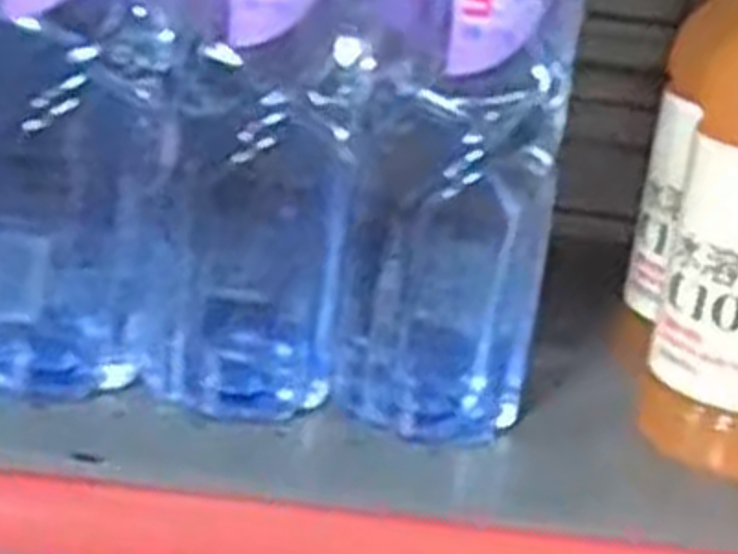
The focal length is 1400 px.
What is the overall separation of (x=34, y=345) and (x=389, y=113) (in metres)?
0.14

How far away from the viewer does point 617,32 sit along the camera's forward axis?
2.300 ft

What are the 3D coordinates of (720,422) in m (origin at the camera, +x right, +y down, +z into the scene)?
(0.117, 0.048, 0.472)

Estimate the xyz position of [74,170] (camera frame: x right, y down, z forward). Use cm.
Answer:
(-9.4, -3.4, 44.4)

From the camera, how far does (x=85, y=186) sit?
1.480 feet

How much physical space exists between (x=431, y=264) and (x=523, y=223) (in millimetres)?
33

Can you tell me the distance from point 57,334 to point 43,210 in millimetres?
43

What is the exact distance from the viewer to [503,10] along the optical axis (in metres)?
0.41

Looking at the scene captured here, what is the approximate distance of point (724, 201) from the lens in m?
0.45

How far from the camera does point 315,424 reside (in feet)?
1.51

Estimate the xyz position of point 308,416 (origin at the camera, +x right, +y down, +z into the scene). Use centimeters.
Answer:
(-2.0, 4.6, 46.4)

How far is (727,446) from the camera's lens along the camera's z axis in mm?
474

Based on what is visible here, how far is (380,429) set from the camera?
459 millimetres

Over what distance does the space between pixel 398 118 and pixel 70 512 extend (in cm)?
15.5

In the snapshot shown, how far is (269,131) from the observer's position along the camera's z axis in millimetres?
425

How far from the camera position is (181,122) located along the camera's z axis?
0.44 metres
